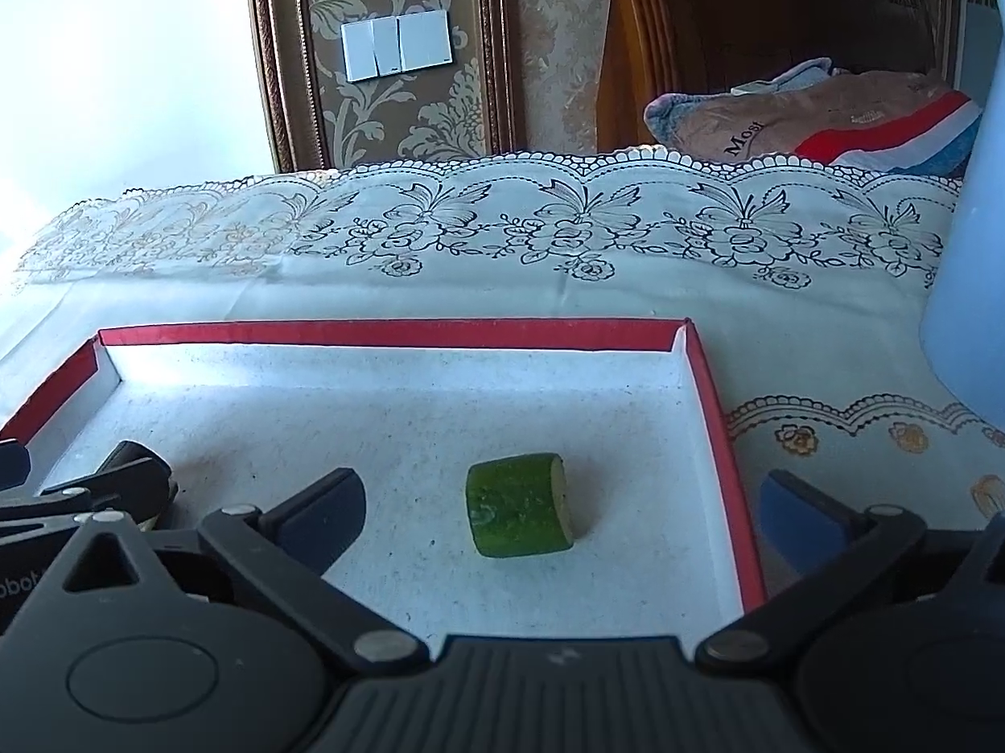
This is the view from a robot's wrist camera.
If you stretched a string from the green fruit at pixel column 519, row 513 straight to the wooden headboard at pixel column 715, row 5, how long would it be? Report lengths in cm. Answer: 122.7
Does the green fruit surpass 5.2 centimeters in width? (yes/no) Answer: No.
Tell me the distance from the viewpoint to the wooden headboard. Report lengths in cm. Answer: 110.1
